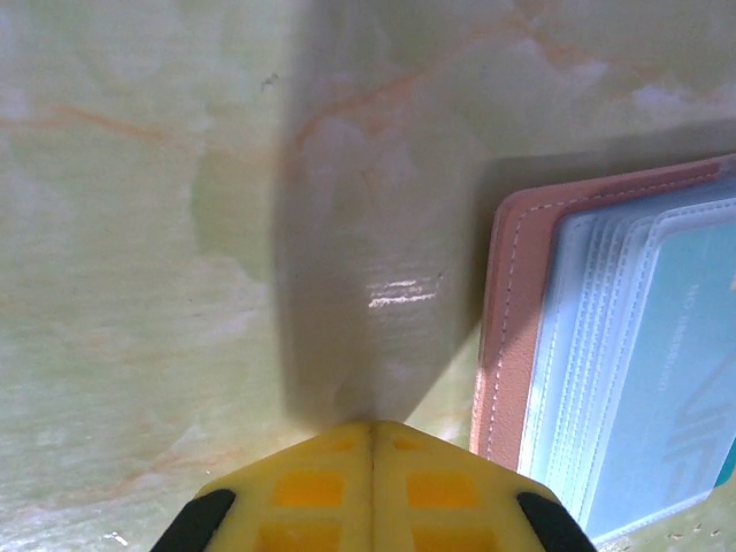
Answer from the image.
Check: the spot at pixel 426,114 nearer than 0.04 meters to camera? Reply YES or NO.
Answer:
NO
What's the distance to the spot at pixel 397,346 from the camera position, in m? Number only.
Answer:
0.087
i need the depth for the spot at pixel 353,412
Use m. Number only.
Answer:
0.090
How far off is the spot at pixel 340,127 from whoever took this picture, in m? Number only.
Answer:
0.067
